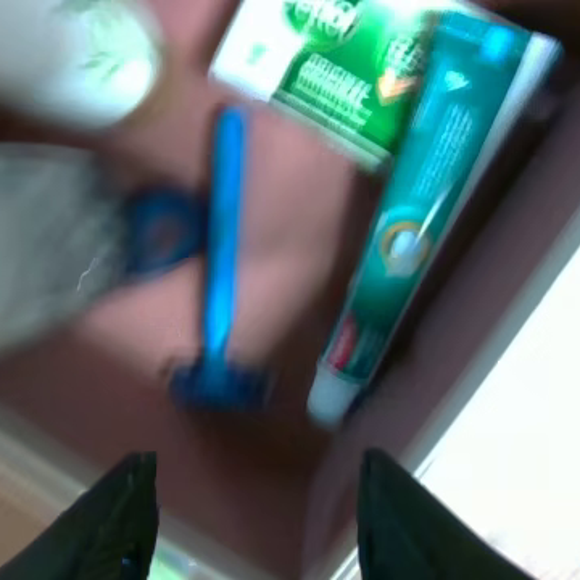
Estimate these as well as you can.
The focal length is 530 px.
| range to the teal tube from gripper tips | 161 millimeters |
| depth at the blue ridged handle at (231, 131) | 209 millimeters |
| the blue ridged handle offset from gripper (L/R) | left 5 millimeters |
